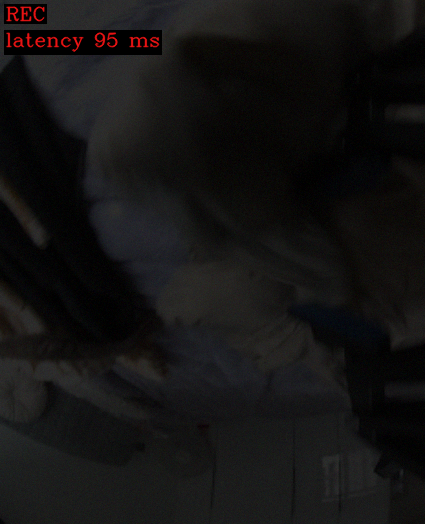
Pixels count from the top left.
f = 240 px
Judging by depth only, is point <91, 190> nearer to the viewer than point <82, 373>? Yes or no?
Yes
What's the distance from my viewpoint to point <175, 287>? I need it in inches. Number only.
8.2
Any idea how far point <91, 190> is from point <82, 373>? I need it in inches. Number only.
9.5
